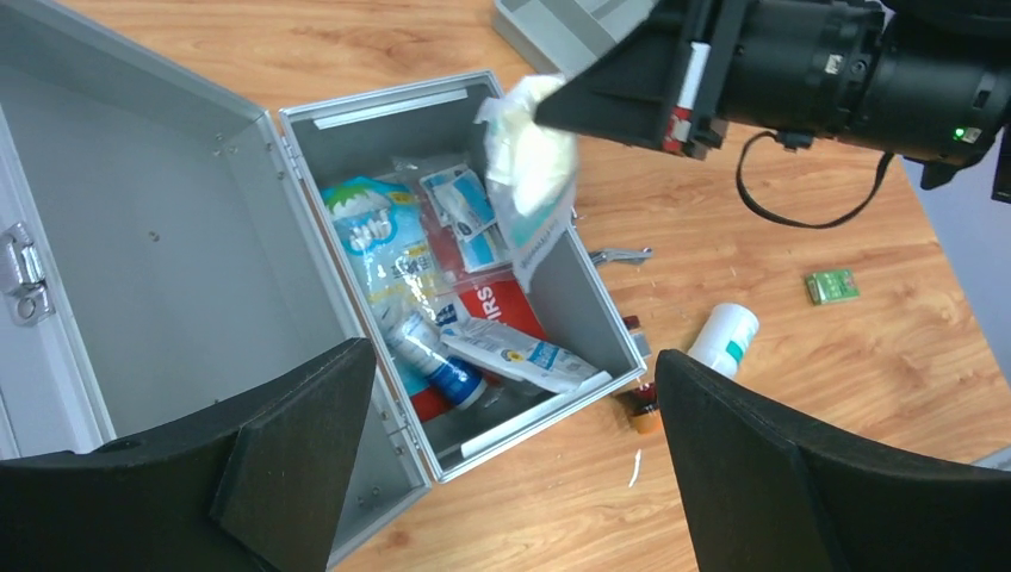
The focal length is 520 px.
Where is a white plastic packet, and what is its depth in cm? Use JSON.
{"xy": [532, 149], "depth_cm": 29.5}
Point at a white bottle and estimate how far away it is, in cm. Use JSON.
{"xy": [721, 344], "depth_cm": 47.1}
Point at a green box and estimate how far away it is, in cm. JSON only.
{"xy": [833, 288], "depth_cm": 57.6}
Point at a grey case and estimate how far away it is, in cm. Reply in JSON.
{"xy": [187, 267], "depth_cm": 25.1}
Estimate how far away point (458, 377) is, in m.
0.382
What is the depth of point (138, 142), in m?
0.262
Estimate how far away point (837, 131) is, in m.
0.229
